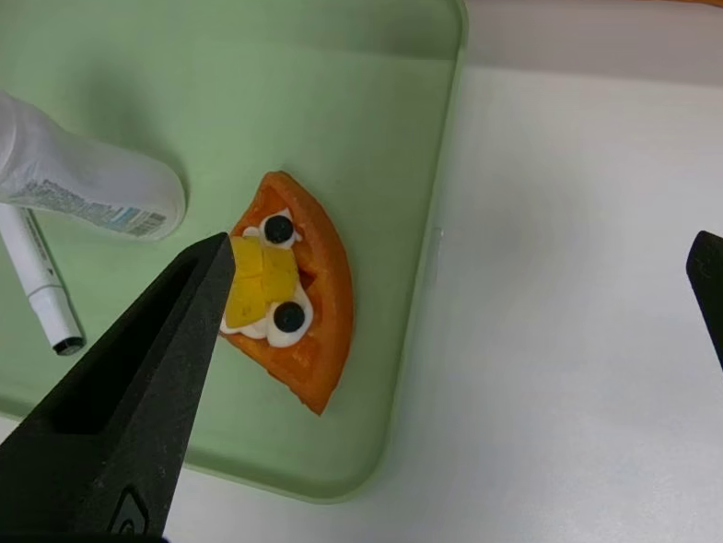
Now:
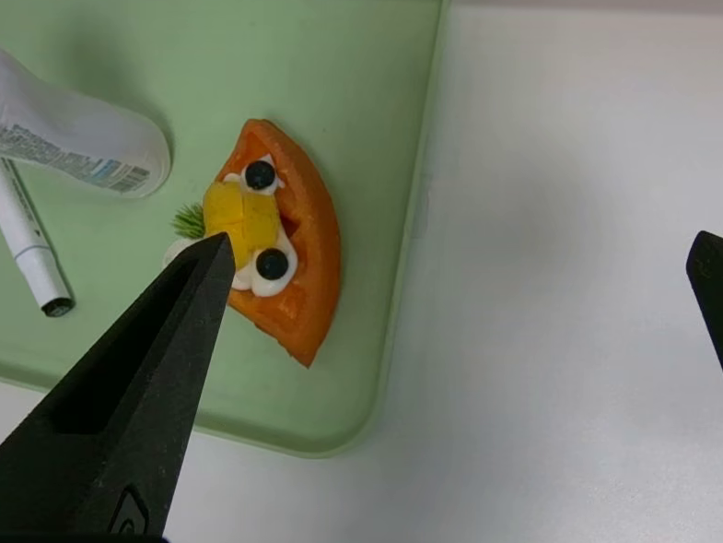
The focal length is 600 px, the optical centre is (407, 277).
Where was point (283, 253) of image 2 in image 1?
[300, 307]
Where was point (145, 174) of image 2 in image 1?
[161, 220]
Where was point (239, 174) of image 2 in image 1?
[258, 228]
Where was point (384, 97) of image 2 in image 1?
[397, 151]
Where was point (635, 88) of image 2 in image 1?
[639, 151]
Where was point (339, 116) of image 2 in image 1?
[353, 168]
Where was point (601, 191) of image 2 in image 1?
[606, 248]
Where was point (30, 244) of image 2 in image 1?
[44, 283]
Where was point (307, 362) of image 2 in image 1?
[318, 410]
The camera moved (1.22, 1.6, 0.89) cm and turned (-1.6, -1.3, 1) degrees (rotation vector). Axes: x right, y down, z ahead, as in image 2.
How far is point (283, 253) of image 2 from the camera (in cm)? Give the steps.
Match in image 1: (300, 307)
Lens distortion: small
With the camera's turn undone = (300, 307) rotated by (1.6, 1.3, -1) degrees = (314, 292)
Parallax in y = 292 − 253 = 39 px
Pixels from centre = 292 − 277 = 15 px
Depth = (focal length × move down − pixels from centre × move ahead) ÷ parallax = (600 × 1.6 − 15 × 0.89) ÷ 39 = (960 − 13.35) ÷ 39 = 946.65 ÷ 39 = 24.3 cm
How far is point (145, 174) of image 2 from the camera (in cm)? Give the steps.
Match in image 1: (161, 220)
Lens distortion: small
With the camera's turn undone = (161, 220) rotated by (1.6, 1.3, -1) degrees = (175, 208)
Parallax in y = 208 − 174 = 34 px
Pixels from centre = 208 − 277 = -69 px
Depth = (focal length × move down − pixels from centre × move ahead) ÷ parallax = (600 × 1.6 − (-69) × 0.89) ÷ 34 = (960 − (-61.41)) ÷ 34 = 1021.41 ÷ 34 = 30.0 cm
